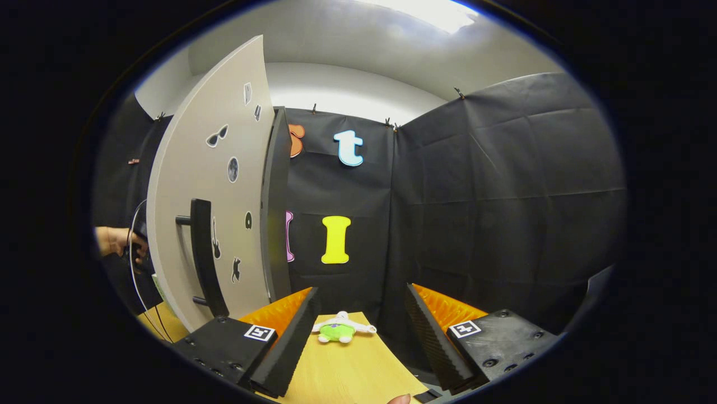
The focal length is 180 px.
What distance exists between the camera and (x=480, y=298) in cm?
52.3

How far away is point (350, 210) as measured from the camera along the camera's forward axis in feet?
3.222

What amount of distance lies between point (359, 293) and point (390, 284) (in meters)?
0.203

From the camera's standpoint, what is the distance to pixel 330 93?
1060 millimetres

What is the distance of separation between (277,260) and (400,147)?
0.956 meters

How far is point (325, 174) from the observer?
3.034ft

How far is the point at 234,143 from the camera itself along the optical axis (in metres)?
0.212

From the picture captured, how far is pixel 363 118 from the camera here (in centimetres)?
101.2

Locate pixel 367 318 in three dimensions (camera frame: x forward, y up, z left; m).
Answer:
(1.032, -0.877, -0.057)

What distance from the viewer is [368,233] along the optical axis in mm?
1024

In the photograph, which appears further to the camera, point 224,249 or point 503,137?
point 503,137

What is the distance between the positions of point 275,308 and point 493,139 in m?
0.827

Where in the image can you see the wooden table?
(347, 370)

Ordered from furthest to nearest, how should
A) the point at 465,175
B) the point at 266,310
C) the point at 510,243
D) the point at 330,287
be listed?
the point at 330,287 → the point at 465,175 → the point at 510,243 → the point at 266,310

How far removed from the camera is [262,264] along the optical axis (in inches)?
15.13

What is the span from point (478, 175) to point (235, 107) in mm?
788

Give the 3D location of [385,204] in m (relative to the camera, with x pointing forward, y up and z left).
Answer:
(1.067, 0.013, -0.156)

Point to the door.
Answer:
(224,168)

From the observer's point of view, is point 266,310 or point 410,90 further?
point 410,90
